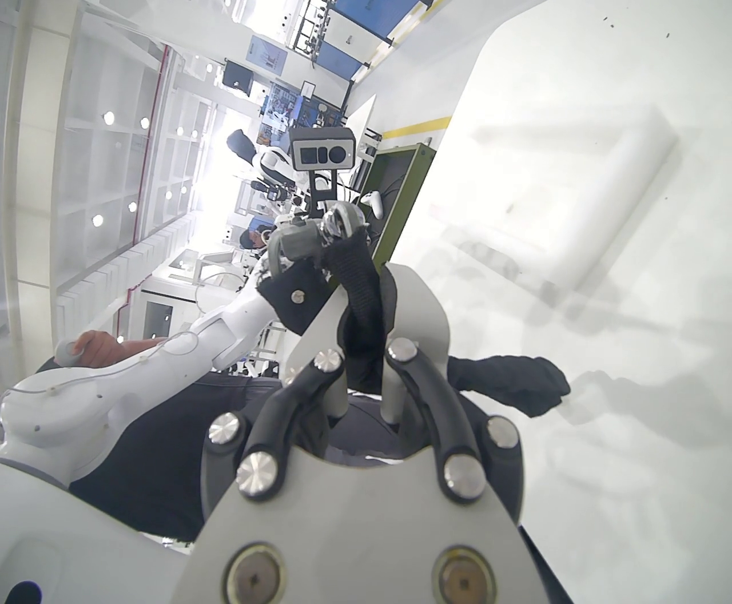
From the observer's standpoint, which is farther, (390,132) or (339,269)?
(390,132)

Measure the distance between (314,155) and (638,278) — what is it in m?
0.316

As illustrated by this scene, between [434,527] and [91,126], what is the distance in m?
5.523

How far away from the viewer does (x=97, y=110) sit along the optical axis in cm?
338.7

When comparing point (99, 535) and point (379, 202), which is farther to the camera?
point (379, 202)

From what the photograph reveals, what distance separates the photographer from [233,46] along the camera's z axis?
14.955 feet

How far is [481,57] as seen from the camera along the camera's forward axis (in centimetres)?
49.5

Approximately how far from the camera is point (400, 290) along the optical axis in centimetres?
10.3

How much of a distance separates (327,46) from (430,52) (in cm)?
299.3

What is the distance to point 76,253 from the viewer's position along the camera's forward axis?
3.714 metres

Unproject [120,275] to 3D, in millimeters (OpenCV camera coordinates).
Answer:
(-4175, -278, 4452)

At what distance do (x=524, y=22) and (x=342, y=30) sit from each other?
5472mm

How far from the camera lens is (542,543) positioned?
23.1cm

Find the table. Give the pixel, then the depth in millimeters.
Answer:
(573, 258), 241 millimeters

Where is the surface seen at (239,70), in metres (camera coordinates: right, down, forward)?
(-2.395, -4.203, 4.957)

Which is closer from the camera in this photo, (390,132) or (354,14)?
(390,132)

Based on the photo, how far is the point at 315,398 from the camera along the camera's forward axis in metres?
0.079

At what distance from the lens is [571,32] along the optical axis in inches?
12.80

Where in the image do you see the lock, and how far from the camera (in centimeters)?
[337,223], 11.1 centimeters
